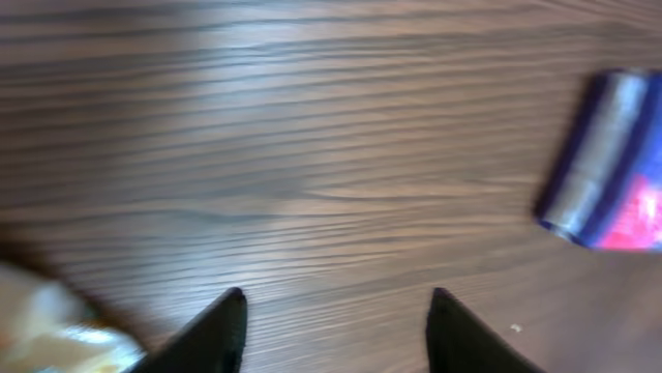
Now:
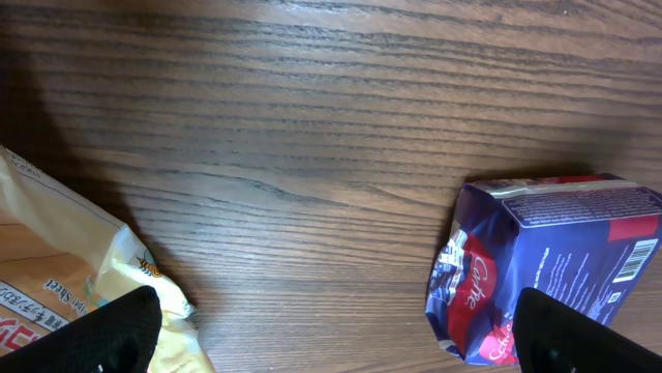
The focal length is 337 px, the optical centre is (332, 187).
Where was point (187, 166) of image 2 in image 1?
[108, 209]
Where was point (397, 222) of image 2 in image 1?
[341, 222]
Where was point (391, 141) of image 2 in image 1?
[311, 144]
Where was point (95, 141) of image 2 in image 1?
[0, 203]
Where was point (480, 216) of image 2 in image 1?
moved
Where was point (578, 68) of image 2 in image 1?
[470, 43]
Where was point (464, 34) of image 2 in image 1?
[352, 31]
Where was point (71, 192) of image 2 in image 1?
out of view
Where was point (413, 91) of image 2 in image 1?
[318, 93]
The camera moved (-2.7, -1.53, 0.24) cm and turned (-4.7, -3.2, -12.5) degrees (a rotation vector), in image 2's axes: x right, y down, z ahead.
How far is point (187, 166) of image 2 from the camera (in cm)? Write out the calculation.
Match in image 1: (108, 209)
Lens distortion: small
With the camera's turn undone = (108, 209) rotated by (4.7, 3.2, 12.5) degrees = (137, 136)
Shift in x = 137 − 187 = -50 px
Pixels from centre = 137 − 332 = -195 px
Depth = (focal length × move right − pixels from centre × move ahead) / shift = (337 × (-2.7) − (-195) × 0.24) / (-50) = (-909.9 − (-46.8)) / (-50) = -863.1 / (-50) = 17.3 cm
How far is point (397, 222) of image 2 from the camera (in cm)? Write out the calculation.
Match in image 1: (341, 222)
Lens distortion: small
With the camera's turn undone = (341, 222) rotated by (4.7, 3.2, 12.5) degrees = (355, 198)
Shift in x = 355 − 397 = -42 px
Pixels from centre = 355 − 332 = 23 px
Depth = (focal length × move right − pixels from centre × move ahead) / shift = (337 × (-2.7) − 23 × 0.24) / (-42) = (-909.9 − 5.52) / (-42) = -915.42 / (-42) = 21.8 cm
